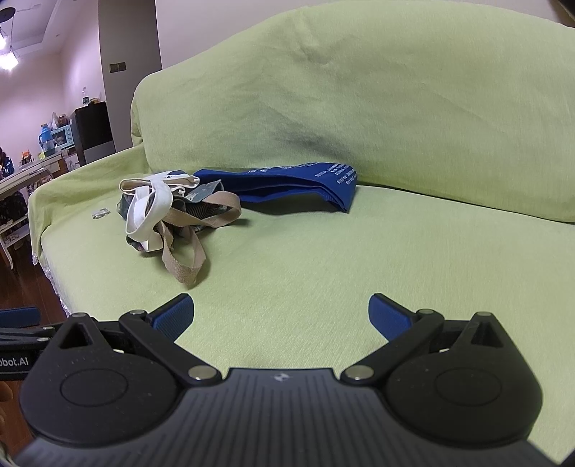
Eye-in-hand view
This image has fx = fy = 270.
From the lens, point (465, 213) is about thirty-seven centimetres away.
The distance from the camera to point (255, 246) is forty-one centimetres.
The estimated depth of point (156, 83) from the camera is eighty centimetres.
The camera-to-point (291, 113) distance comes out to fifty-six centimetres.
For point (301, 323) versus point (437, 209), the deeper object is point (437, 209).
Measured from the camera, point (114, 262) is forty-four centimetres away.
